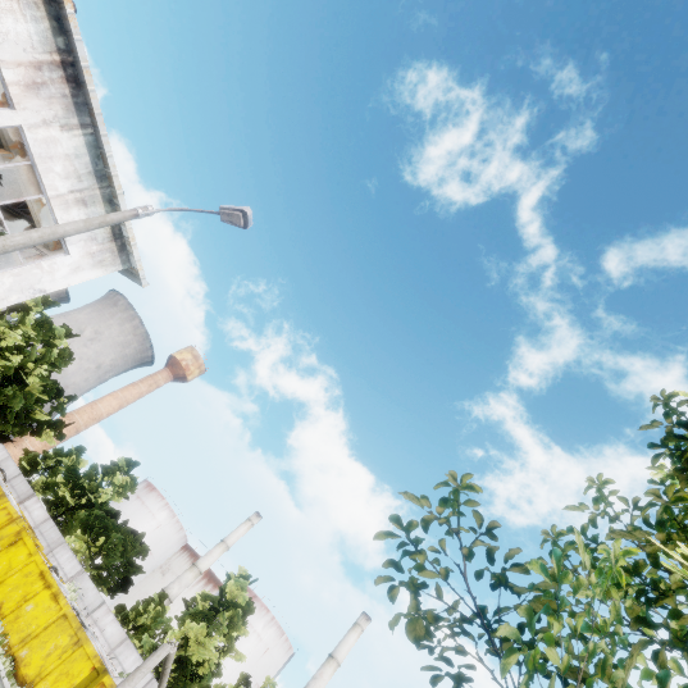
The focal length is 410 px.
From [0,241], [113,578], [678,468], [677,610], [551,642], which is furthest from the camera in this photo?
[113,578]

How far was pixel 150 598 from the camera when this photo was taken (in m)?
33.5

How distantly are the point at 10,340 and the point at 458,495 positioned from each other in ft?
102

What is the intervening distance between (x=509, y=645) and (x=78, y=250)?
50.0ft

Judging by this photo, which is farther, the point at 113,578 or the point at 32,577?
the point at 113,578

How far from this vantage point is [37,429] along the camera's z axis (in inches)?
1353

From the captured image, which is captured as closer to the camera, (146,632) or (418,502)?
(418,502)

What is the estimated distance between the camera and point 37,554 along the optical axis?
1918 cm

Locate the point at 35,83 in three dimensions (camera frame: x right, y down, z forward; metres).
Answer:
(-8.41, -7.03, 10.89)

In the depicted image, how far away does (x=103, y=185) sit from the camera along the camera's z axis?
13093 millimetres

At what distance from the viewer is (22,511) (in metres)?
26.2

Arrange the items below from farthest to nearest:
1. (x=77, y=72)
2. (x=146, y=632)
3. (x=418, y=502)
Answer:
(x=146, y=632) > (x=77, y=72) > (x=418, y=502)

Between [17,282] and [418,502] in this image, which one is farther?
[17,282]

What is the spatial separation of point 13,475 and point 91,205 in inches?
1181

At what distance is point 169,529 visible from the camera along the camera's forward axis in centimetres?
6248

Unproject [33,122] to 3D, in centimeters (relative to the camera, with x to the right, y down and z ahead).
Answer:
(-868, -615, 1115)

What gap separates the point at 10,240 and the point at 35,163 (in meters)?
5.13

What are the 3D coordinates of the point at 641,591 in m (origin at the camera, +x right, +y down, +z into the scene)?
(2.60, 2.19, 3.69)

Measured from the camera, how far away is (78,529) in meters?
30.9

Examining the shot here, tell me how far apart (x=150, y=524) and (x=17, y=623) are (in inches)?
1954

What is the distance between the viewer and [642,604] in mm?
3793

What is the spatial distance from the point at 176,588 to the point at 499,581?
62595mm

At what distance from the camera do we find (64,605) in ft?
57.0
